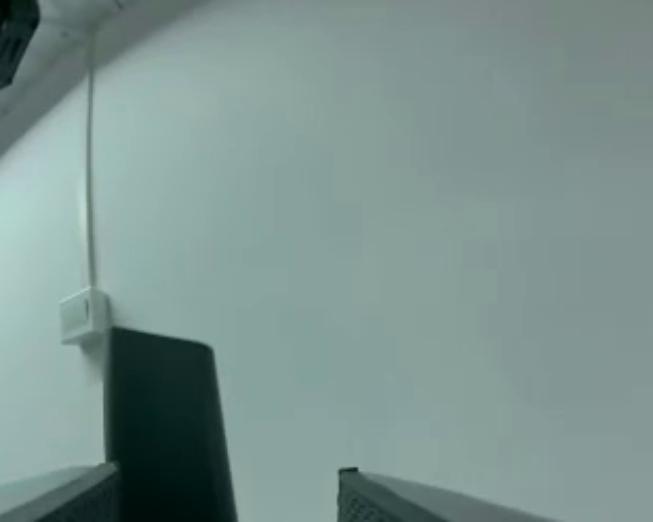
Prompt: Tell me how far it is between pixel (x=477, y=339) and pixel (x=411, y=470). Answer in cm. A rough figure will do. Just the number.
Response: 18

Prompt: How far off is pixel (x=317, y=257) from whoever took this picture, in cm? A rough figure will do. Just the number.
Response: 45

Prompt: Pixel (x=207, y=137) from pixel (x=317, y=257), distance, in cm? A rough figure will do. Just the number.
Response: 33

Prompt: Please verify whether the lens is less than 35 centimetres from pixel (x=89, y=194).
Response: No.

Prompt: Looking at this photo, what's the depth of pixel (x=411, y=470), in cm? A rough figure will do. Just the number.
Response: 34

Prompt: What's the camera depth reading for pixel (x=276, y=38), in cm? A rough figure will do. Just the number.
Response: 64

